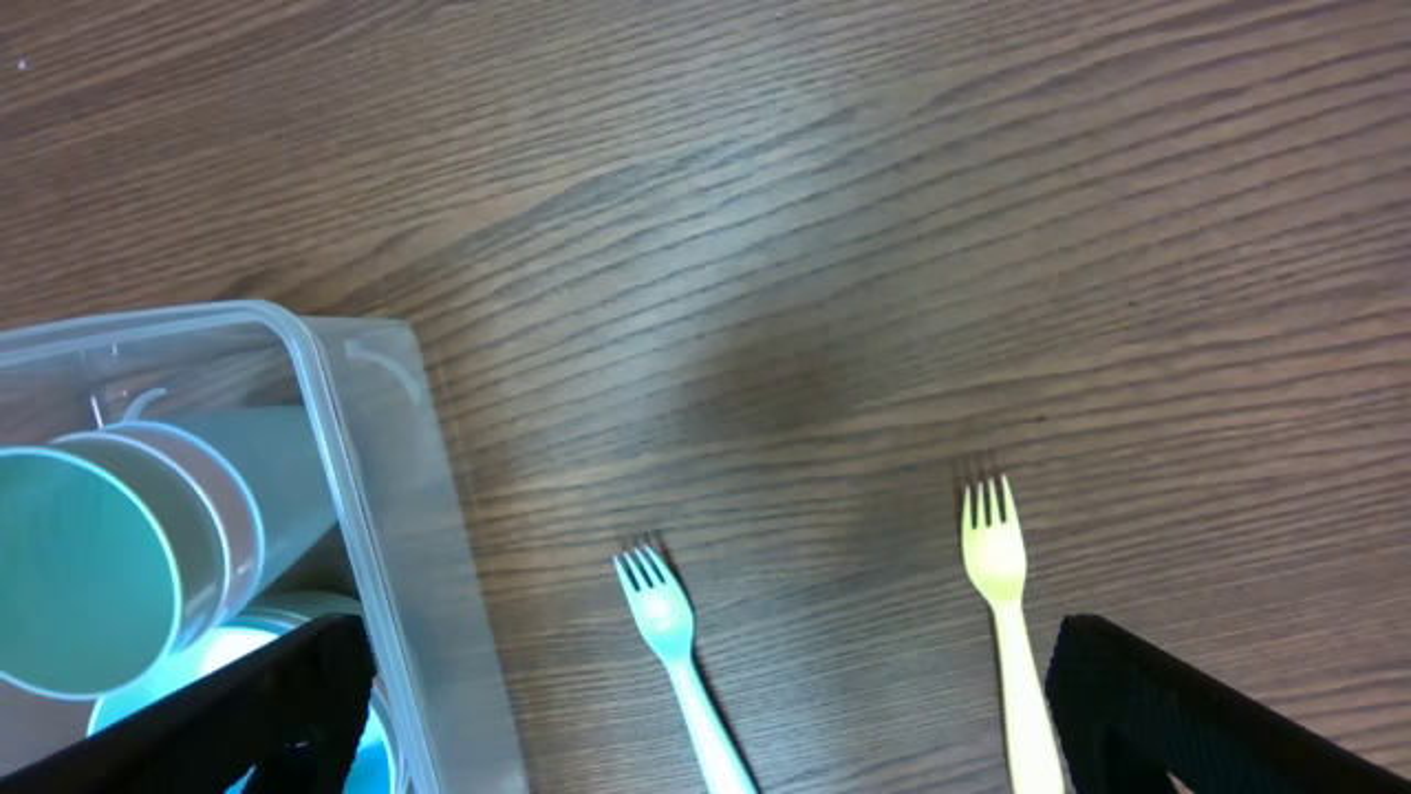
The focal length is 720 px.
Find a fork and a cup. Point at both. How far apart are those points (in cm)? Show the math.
Fork: at (653, 592), depth ≈ 31.5 cm
Cup: at (91, 583), depth ≈ 21.1 cm
Difference across the image ≈ 16.4 cm
Depth difference = 31.5 - 21.1 = 10.4 cm
Distance = √(difference across the image² + depth difference²) = √(16.4² + 10.4²) = 19.4 cm
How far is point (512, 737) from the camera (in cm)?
33.8
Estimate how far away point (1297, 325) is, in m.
0.283
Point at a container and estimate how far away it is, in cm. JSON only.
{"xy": [375, 426], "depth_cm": 25.6}
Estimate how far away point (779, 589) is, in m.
0.316
